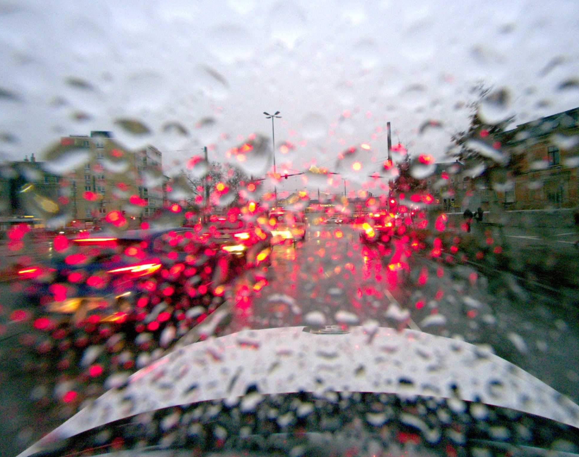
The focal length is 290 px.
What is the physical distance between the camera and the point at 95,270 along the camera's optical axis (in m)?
3.92

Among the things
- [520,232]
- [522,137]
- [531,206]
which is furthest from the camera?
[531,206]

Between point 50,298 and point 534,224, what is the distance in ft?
90.2

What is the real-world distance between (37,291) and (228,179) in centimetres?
2529

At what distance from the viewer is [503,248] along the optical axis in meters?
7.89

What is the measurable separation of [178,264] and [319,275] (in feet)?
13.2

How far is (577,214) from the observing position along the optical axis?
8.82m

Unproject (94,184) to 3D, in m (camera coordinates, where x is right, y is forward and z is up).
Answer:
(-46.49, 75.46, 10.70)

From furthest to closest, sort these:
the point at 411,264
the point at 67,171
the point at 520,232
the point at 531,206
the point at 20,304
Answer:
the point at 67,171, the point at 531,206, the point at 411,264, the point at 520,232, the point at 20,304

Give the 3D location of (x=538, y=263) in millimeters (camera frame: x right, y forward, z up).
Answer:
(5941, 6256, -827)

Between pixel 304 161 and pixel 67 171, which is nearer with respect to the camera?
pixel 304 161

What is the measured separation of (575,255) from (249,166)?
2556 centimetres

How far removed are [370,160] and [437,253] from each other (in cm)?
1930

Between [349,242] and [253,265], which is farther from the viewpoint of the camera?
[349,242]

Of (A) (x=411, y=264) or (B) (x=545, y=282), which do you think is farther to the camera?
(A) (x=411, y=264)

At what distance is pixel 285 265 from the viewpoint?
58.6 feet

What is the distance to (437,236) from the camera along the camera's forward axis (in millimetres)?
11694

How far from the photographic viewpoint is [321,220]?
250 ft

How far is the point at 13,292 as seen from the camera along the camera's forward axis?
3.63m

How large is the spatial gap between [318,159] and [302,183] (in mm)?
2874

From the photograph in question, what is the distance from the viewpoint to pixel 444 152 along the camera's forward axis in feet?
29.9

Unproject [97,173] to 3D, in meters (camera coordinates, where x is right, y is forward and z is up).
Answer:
(-46.01, 75.49, 13.39)

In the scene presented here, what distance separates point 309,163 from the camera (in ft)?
92.7
